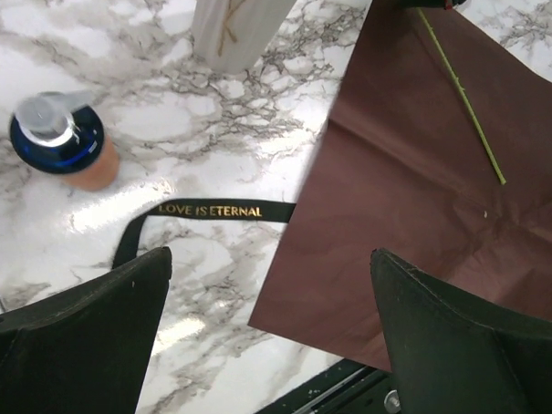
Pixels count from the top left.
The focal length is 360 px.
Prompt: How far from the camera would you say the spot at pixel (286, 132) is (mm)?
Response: 439 millimeters

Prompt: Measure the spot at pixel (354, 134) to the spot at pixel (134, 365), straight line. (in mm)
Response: 410 millimeters

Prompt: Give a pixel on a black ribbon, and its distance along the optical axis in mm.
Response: (210, 210), 402 millimeters

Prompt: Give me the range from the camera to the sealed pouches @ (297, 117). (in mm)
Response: No sealed pouches in view, so I can't say.

